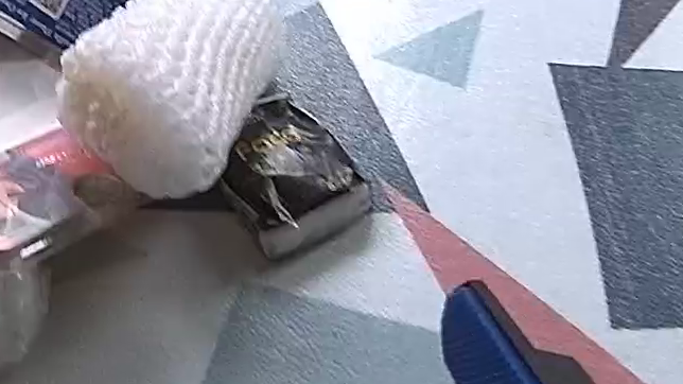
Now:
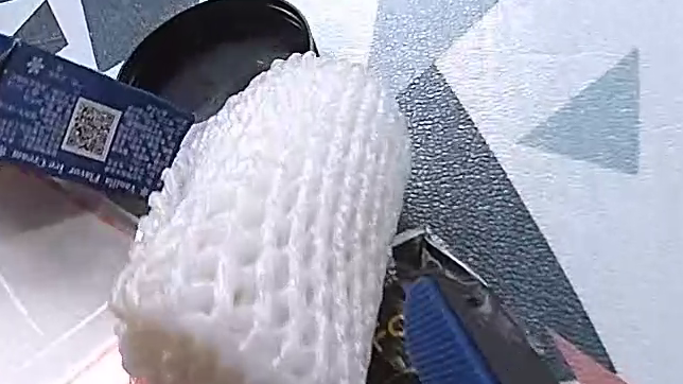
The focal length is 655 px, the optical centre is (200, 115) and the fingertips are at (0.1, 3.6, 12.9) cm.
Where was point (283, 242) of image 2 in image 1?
[189, 45]
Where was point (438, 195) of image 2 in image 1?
[303, 80]
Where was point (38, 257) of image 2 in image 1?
out of view
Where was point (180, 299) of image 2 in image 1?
[111, 56]
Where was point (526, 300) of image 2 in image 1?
[361, 153]
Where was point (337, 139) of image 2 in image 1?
[237, 6]
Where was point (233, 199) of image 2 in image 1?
[154, 15]
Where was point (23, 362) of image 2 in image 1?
out of view
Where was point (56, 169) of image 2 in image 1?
[21, 16]
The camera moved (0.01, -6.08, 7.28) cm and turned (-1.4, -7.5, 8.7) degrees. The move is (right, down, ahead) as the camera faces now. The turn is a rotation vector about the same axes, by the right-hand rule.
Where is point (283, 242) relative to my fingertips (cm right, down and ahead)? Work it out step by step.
In image 1: (189, 45)
Lens distortion: small
Without the rotation = (189, 45) rotated by (1.4, 7.5, -8.7) degrees = (263, 24)
Disparity in y = 24 − 242 = -218 px
Pixels from centre = 24 − 115 = -91 px
Depth = (focal length × move down − pixels from centre × move ahead) / disparity = (655 × (-6.08) − (-91) × 7.28) / (-218) = (-3982.4 − (-662.48)) / (-218) = -3319.92 / (-218) = 15.2 cm
Right of the camera = (x − centre x) × depth / focal length = (283 − 200) × 15.2 / 655 = 1.9 cm
Down from the camera = (y − centre y) × depth / focal length = (242 − 115) × 15.2 / 655 = 2.9 cm
Offset = (right, down, depth) − fingertips = (1.9, 2.9, 15.2) − (0.1, 3.6, 12.9) = (1.8, -0.7, 2.3) cm
Would the fingertips close on that exact spot? no
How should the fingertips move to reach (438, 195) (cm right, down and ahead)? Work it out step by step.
In image 1: (303, 80)
Lens distortion: small
Without the rotation = (303, 80) rotated by (1.4, 7.5, -8.7) degrees = (385, 40)
Disparity in y = 40 − 195 = -155 px
Pixels from centre = 40 − 115 = -75 px
Depth = (focal length × move down − pixels from centre × move ahead) / disparity = (655 × (-6.08) − (-75) × 7.28) / (-155) = (-3982.4 − (-546)) / (-155) = -3436.4 / (-155) = 22.2 cm
Right of the camera ≈ 8.5 cm
Down from the camera ≈ 2.9 cm
Offset = (right, down, depth) − fingertips = (8.5, 2.9, 22.2) − (0.1, 3.6, 12.9) = (8.4, -0.7, 9.3) cm
Would the fingertips close on that exact spot? no
